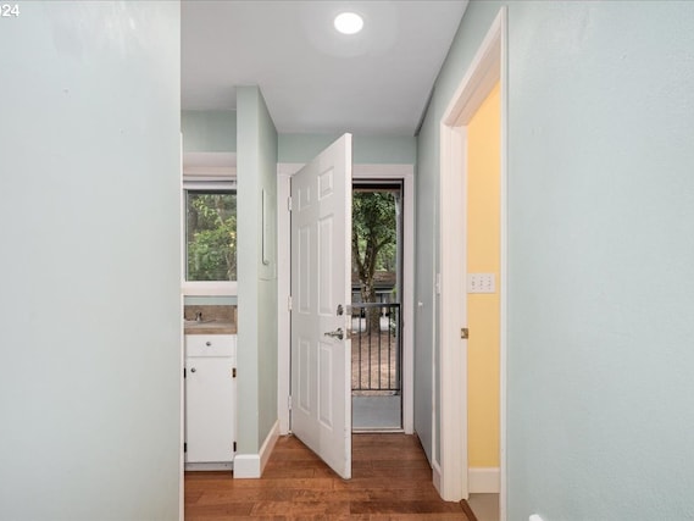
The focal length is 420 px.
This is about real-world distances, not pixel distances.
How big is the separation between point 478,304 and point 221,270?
196 centimetres

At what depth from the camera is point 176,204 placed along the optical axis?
1.28 metres

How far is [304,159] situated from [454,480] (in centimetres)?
255

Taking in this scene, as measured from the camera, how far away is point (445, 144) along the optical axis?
7.68ft

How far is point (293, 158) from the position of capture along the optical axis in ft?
11.5

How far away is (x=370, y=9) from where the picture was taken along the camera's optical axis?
74.9 inches

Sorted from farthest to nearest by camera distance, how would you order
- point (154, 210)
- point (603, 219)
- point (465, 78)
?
point (465, 78)
point (154, 210)
point (603, 219)

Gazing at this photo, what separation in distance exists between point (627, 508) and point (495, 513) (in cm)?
173

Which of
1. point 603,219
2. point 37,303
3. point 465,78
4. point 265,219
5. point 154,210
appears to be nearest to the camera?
point 37,303

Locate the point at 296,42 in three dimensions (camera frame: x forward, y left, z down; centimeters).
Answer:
(219, 26, -113)

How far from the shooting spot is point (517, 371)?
131cm

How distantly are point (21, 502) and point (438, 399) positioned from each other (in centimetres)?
217

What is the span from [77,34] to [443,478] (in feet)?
8.04

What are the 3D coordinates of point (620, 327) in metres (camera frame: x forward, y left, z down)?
(0.77, -0.51, 0.12)

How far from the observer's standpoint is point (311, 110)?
3038 mm

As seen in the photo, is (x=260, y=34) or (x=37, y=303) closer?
(x=37, y=303)

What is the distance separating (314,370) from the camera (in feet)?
9.97

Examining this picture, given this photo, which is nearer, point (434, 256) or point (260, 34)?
point (260, 34)

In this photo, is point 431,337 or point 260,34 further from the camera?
point 431,337

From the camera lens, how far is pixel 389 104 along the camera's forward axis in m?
2.92

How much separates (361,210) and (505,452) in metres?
5.09

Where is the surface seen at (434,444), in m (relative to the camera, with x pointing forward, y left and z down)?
(2.55, -0.53, 1.12)

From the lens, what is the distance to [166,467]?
46.6 inches
